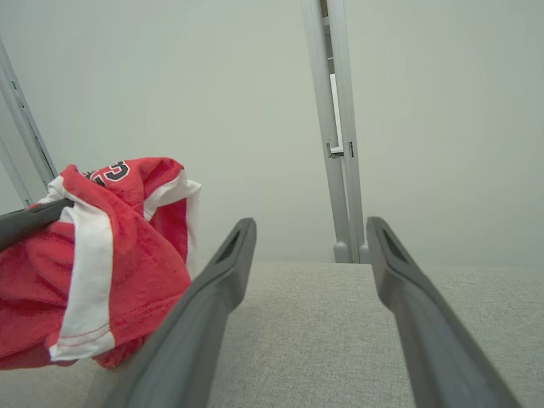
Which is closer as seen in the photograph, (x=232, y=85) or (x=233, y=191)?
(x=232, y=85)

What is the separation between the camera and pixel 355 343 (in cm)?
27.3

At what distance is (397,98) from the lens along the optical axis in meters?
0.548

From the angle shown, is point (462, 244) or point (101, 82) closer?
point (462, 244)

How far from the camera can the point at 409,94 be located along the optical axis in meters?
0.537

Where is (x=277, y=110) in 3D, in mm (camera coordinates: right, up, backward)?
(16, 224, -671)

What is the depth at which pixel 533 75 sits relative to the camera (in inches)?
17.47

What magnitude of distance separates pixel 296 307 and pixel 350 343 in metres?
0.087

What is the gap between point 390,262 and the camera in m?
0.084

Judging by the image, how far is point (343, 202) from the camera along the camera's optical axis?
69.2cm

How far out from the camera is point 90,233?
18.8 cm

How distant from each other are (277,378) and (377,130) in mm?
512

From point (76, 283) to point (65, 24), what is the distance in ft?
3.175

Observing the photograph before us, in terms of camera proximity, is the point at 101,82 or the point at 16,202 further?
the point at 16,202

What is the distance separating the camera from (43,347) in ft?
0.635

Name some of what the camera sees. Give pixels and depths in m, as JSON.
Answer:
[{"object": "lifted garment", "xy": [119, 272], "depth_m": 0.195}]

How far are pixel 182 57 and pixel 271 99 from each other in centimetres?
25.6

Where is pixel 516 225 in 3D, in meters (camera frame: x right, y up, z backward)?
(0.525, -0.046, -0.543)
